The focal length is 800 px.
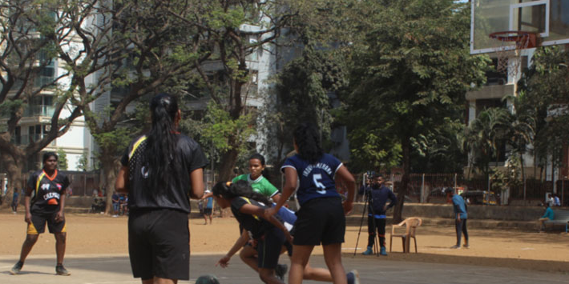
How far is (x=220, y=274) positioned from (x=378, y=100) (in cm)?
2251

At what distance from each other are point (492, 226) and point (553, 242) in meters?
8.95

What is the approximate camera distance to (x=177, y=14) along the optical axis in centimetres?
3972

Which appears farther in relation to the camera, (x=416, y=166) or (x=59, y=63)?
(x=59, y=63)

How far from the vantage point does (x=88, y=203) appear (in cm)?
5608

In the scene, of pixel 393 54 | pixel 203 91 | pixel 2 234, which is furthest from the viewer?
pixel 203 91

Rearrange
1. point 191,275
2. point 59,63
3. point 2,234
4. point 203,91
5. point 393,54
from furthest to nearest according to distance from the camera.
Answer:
point 59,63 → point 203,91 → point 393,54 → point 2,234 → point 191,275

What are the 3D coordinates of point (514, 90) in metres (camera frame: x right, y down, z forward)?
(15.78, -3.57, 54.17)

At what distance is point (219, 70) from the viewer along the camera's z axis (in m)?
59.7

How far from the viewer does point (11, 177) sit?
4896 cm

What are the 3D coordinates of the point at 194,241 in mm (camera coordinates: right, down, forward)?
(-2665, 2940, 23527)

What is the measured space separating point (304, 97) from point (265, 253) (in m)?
47.2

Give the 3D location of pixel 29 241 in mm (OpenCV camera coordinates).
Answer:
(-3748, 1461, 11751)

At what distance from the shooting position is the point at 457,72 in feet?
108

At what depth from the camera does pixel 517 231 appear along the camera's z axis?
33434 mm

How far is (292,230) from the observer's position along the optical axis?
754 cm

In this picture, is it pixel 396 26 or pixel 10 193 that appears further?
pixel 10 193

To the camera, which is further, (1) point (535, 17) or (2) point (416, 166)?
(2) point (416, 166)

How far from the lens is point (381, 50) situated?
33.1 meters

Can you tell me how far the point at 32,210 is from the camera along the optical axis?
11896 mm

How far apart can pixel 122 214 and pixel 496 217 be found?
75.5 feet

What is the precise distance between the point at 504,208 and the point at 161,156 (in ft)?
108

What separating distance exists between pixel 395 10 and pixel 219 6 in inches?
354
